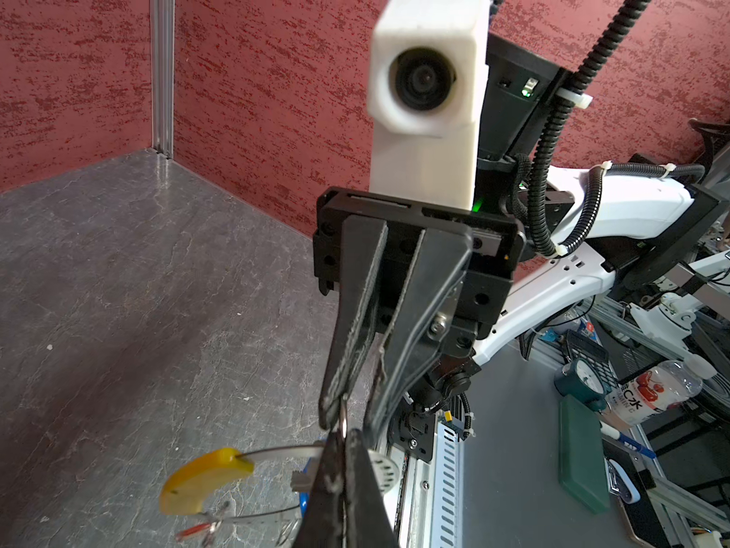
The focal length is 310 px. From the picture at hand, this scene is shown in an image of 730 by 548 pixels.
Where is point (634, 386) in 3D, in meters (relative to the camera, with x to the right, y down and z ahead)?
(0.549, 0.214, 0.672)

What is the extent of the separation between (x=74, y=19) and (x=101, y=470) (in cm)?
65.0

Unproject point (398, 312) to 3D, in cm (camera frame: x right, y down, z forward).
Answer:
(1.2, 1.3, 11.7)

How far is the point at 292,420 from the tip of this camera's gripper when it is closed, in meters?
0.370

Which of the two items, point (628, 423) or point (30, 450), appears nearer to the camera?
point (30, 450)

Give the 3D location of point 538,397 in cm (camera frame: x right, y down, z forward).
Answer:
(35.7, 24.0, 66.9)

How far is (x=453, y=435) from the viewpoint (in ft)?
1.700

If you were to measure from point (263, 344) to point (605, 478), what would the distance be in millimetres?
611

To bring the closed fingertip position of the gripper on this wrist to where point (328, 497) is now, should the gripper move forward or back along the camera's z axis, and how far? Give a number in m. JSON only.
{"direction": "back", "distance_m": 0.026}

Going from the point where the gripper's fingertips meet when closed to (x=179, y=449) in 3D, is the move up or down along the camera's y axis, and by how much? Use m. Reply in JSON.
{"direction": "down", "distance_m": 0.141}

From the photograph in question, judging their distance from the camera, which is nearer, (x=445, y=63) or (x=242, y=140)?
(x=445, y=63)

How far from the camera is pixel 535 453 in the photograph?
22.16 inches

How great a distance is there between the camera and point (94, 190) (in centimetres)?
55.2

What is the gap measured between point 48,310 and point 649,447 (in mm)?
1120

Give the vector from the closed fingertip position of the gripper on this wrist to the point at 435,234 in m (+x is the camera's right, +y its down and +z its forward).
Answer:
(0.037, -0.066, 0.040)

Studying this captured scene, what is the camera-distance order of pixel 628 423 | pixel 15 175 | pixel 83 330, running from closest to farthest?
pixel 83 330
pixel 15 175
pixel 628 423

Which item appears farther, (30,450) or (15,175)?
(15,175)

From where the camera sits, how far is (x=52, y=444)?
300 mm

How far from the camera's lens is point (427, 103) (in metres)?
0.106

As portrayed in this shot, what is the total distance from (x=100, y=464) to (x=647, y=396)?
901 millimetres

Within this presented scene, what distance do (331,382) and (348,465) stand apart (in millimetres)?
29

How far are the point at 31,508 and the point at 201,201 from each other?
0.532m

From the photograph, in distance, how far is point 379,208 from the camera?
15.0cm

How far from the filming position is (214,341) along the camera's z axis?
0.453 m

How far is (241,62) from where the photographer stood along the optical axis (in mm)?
635

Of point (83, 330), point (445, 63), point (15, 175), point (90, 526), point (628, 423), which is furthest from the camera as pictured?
point (628, 423)

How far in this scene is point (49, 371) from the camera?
13.33 inches
